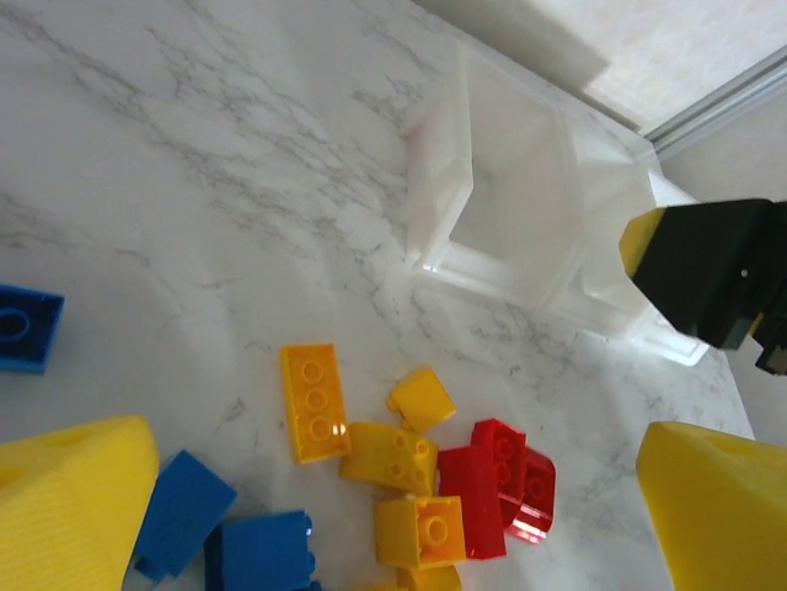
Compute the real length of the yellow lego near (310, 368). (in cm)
About 6 centimetres
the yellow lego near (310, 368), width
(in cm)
About 3 centimetres
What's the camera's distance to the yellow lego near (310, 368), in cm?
About 28 centimetres
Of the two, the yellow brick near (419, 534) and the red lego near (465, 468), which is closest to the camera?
The yellow brick
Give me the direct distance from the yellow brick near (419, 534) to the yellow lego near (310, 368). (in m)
About 0.11 metres
